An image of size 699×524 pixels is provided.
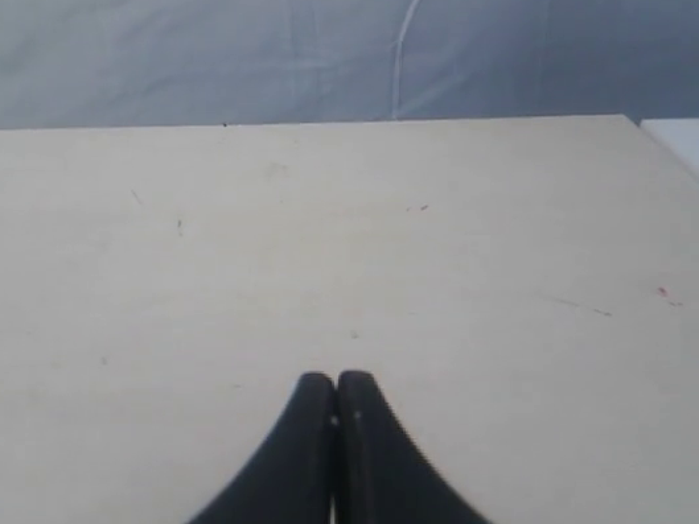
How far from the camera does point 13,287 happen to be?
0.452 meters

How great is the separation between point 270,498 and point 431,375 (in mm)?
322

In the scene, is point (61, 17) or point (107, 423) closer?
point (107, 423)

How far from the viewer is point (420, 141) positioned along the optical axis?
664mm

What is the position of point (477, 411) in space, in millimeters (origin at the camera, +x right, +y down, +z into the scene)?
(72, 84, 369)

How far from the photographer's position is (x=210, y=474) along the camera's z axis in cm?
33.0

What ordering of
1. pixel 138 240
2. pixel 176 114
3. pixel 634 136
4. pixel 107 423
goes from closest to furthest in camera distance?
1. pixel 107 423
2. pixel 138 240
3. pixel 634 136
4. pixel 176 114

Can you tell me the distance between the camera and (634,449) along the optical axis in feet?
1.152

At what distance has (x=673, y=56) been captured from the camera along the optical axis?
773 mm

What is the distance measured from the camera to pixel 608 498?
0.326m

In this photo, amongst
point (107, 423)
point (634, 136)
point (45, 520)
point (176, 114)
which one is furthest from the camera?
point (176, 114)

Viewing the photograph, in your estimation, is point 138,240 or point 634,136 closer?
point 138,240

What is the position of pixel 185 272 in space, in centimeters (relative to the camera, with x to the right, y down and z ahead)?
(-11.9, 0.8, 47.1)

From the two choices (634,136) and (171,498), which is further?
(634,136)

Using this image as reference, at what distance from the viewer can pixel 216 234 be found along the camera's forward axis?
1.681 ft

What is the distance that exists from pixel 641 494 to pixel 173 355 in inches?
10.53

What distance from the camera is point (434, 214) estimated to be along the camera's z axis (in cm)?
54.4

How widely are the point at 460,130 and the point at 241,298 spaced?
35.3cm

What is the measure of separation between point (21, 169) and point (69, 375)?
29.3cm

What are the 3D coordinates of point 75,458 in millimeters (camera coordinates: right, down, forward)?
(-140, 101, 336)

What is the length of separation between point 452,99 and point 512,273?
0.382 metres

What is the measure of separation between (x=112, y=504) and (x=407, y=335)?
0.641ft

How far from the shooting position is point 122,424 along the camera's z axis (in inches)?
14.00
